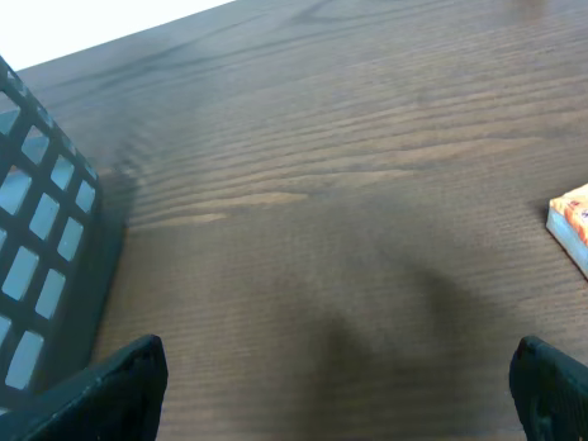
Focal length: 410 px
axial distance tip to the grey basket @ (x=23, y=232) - 11 cm
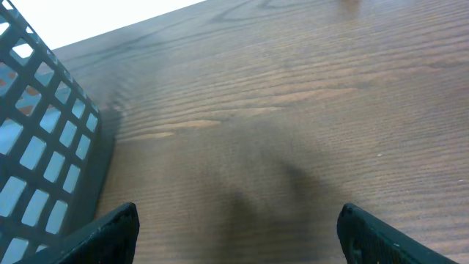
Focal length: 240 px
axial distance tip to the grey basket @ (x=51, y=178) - 9 cm
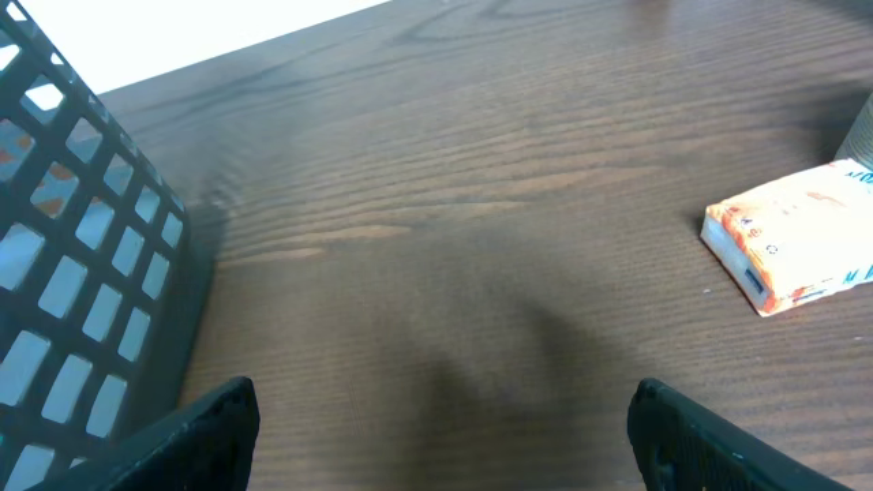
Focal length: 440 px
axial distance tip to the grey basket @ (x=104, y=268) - 11 cm
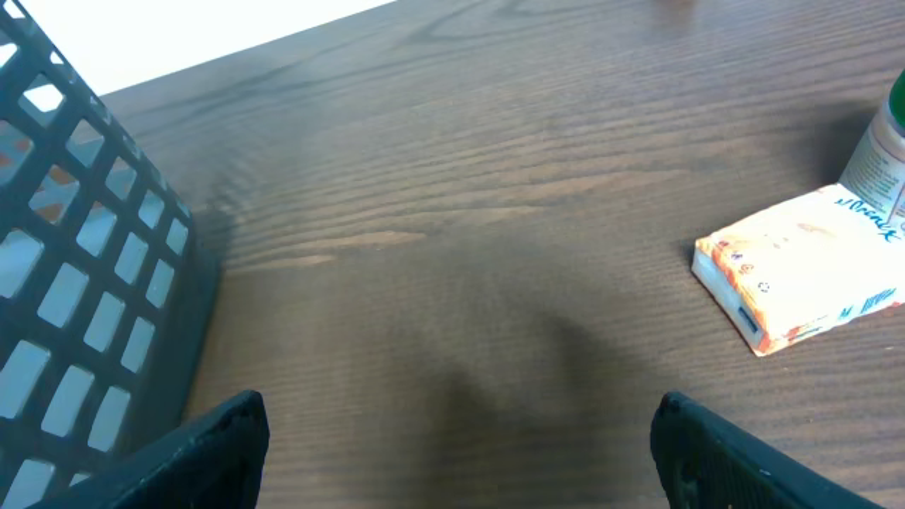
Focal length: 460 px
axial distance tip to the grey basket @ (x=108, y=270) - 11 cm
